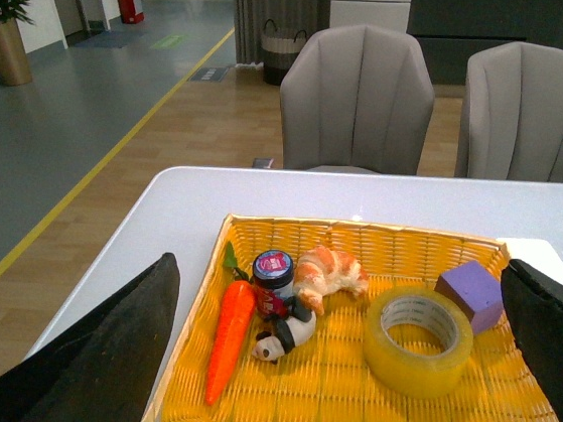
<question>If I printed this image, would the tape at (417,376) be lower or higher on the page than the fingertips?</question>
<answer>lower</answer>
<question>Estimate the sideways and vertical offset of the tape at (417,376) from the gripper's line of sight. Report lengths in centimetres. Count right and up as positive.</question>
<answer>(10.6, -28.4)</answer>
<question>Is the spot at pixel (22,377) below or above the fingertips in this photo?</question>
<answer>below</answer>
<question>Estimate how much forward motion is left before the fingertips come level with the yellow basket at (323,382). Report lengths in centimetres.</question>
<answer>18.3</answer>
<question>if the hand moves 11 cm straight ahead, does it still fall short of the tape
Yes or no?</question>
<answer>yes</answer>
